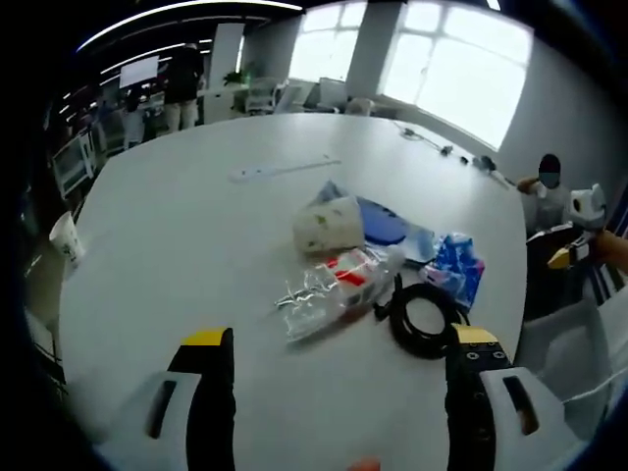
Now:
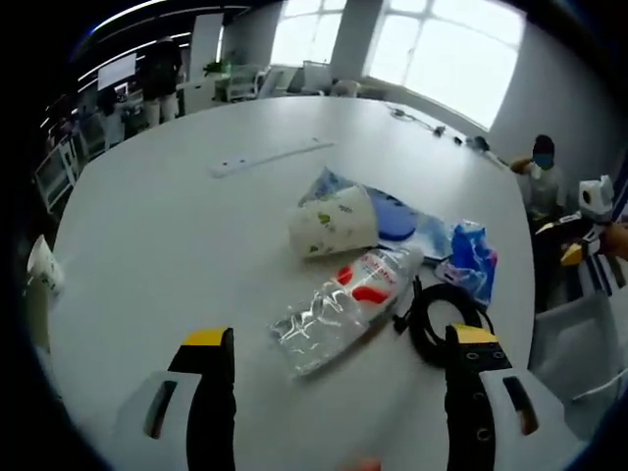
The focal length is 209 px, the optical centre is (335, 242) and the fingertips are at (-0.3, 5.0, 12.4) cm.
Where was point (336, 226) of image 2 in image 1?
[329, 225]
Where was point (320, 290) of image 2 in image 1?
[312, 275]
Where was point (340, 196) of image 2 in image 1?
[335, 203]
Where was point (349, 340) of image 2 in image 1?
[332, 314]
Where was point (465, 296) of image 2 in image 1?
[446, 297]
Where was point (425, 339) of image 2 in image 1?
[402, 327]
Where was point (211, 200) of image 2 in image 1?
[228, 203]
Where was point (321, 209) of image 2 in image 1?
[319, 212]
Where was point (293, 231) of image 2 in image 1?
[296, 229]
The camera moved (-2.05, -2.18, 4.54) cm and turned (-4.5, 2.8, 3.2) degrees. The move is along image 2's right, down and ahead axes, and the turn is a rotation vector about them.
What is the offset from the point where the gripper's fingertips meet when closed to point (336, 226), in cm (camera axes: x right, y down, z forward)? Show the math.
Same point in image 1: (329, 225)
Lens distortion: small
Without the rotation = (329, 225) rotated by (4.5, -2.8, -3.2) degrees = (317, 209)
Parallax in x = 317 - 336 = -19 px
Pixels from centre = 317 - 335 = -18 px
Depth = (focal length · move right - pixels from centre · move ahead) / parallax = (209 · (-2.05) - (-18) · 4.54) / (-19) = (-428.45 - (-81.72)) / (-19) = -346.73 / (-19) = 18.2 cm
Right of the camera = (x - centre x) · depth / focal length = (336 - 335) · 18.2 / 209 = 0.1 cm
Down from the camera = (y - centre y) · depth / focal length = (226 - 242) · 18.2 / 209 = -1.4 cm
From the fingertips = (right, down, depth) - fingertips = (0.1, -1.4, 18.2) - (-0.3, 5.0, 12.4) = (0.4, -6.4, 5.8) cm
Would closing now pinch that exact spot? no
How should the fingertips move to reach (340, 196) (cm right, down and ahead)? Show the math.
Same point in image 1: (335, 203)
Lens distortion: small
Without the rotation = (335, 203) rotated by (4.5, -2.8, -3.2) degrees = (322, 186)
Parallax in x = 322 - 340 = -18 px
Pixels from centre = 322 - 335 = -13 px
Depth = (focal length · move right - pixels from centre · move ahead) / parallax = (209 · (-2.05) - (-13) · 4.54) / (-18) = (-428.45 - (-59.02)) / (-18) = -369.43 / (-18) = 20.5 cm
Right of the camera = (x - centre x) · depth / focal length = (340 - 335) · 20.5 / 209 = 0.5 cm
Down from the camera = (y - centre y) · depth / focal length = (196 - 242) · 20.5 / 209 = -4.5 cm
From the fingertips = (right, down, depth) - fingertips = (0.5, -4.5, 20.5) - (-0.3, 5.0, 12.4) = (0.8, -9.5, 8.1) cm
Would closing now pinch that exact spot? no
